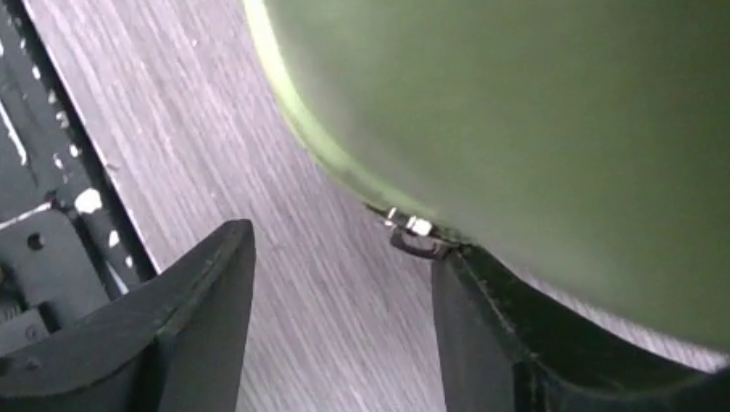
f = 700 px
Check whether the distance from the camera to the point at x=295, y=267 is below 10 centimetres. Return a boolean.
False
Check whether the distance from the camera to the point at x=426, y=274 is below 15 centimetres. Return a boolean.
False
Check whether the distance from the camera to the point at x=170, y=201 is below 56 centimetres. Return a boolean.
True
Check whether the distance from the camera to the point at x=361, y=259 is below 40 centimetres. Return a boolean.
True
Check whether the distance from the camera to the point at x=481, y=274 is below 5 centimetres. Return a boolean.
False
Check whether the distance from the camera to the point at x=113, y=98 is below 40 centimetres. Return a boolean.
True
